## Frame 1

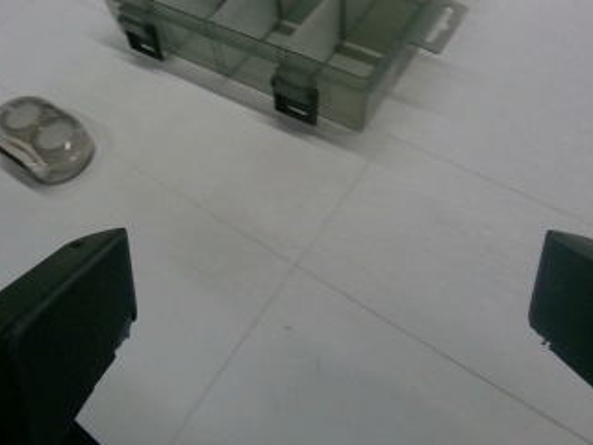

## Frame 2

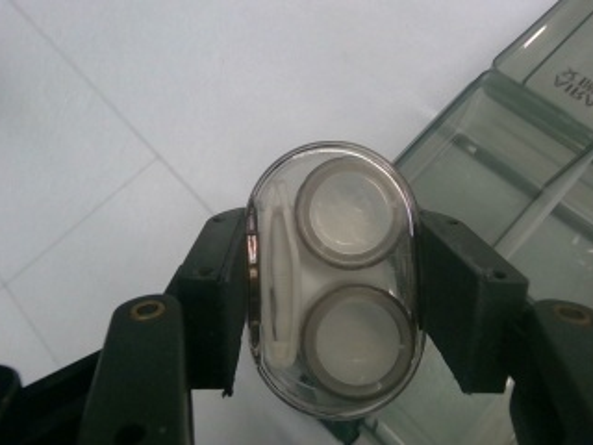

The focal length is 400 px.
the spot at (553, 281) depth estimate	7 inches
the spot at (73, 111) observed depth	8 inches
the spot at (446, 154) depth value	7 inches
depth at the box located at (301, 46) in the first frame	9 inches
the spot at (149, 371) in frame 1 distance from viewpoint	7 inches
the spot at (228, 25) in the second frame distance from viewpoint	9 inches
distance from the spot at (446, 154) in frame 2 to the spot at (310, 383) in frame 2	6 inches
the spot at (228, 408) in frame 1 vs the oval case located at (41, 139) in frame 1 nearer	the spot at (228, 408) in frame 1
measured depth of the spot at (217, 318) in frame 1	7 inches
